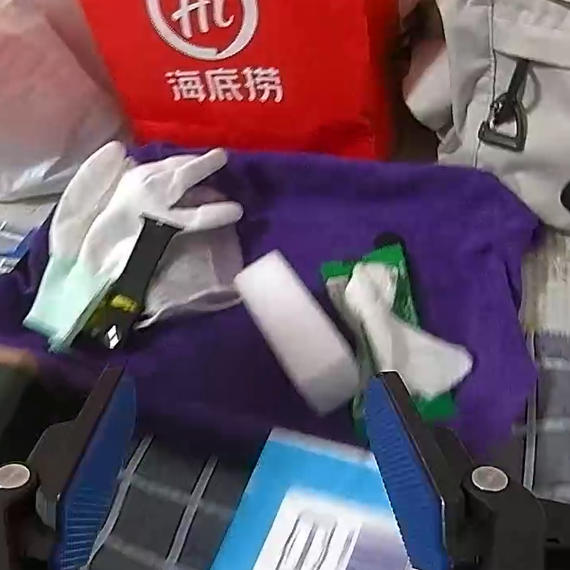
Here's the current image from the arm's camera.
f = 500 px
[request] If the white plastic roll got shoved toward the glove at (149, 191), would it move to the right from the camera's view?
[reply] no
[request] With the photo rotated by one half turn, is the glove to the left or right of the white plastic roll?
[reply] right
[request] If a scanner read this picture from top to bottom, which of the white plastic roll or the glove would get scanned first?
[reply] the glove
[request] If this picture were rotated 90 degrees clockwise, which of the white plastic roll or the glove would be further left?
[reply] the white plastic roll
